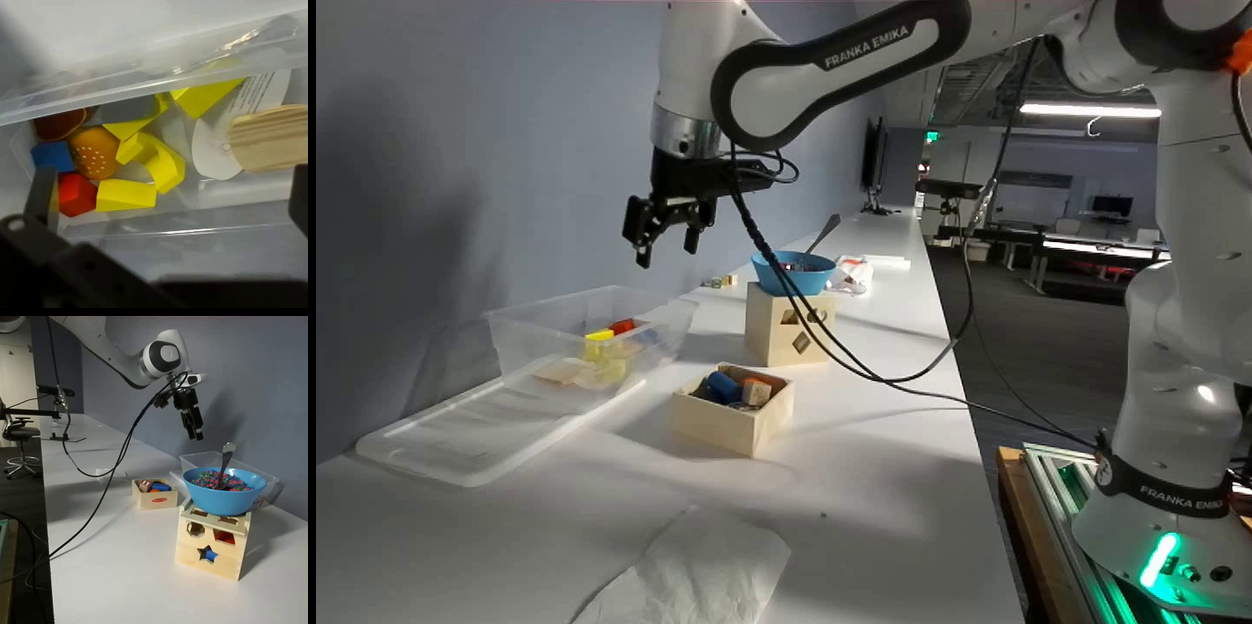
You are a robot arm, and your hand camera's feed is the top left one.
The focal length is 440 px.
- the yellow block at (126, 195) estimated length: 2.3 inches
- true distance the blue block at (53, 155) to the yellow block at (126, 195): 3.2 inches
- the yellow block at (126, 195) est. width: 1.1 inches
